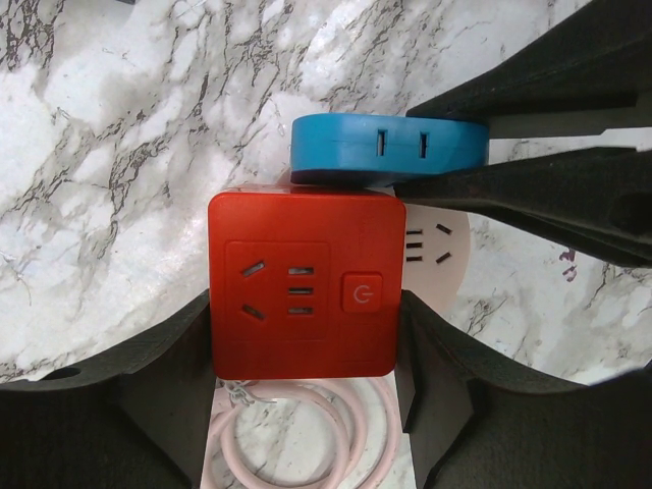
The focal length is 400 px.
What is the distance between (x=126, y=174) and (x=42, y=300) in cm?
7.7

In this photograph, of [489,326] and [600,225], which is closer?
[600,225]

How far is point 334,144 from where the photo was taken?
0.378 ft

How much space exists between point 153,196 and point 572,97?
0.176m

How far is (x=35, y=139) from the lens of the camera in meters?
0.184

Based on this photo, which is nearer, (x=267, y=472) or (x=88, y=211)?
(x=88, y=211)

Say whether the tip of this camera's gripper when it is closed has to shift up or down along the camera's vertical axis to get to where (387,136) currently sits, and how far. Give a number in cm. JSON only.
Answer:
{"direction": "up", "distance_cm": 5.2}

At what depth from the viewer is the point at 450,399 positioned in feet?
0.277

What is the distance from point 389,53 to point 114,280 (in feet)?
0.583

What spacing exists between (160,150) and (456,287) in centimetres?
15.7

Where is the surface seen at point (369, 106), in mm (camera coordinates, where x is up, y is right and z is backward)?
(71, 20, -199)

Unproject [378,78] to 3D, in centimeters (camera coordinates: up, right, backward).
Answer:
(8.5, 2.4, -19.7)

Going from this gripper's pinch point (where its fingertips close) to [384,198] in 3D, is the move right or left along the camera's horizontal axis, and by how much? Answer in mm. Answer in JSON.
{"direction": "right", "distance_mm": 23}

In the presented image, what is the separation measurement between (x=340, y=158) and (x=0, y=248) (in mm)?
180

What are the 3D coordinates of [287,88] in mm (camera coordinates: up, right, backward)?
(78, -20, -193)

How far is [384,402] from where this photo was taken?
23.0 centimetres

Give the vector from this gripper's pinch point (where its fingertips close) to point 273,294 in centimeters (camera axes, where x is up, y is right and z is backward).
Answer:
(0.5, -1.0, 2.9)

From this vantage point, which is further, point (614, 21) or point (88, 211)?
point (88, 211)

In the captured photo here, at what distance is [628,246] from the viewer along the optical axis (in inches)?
4.10

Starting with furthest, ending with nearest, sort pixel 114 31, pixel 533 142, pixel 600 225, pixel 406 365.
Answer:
pixel 533 142 → pixel 114 31 → pixel 406 365 → pixel 600 225

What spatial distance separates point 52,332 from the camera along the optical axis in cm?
20.0

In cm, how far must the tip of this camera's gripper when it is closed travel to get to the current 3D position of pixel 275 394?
9.4

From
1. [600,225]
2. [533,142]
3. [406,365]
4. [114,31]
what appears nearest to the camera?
[600,225]

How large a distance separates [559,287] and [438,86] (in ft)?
0.441

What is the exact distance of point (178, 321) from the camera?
0.110m

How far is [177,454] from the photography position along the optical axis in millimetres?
98

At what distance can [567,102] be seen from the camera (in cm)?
10.2
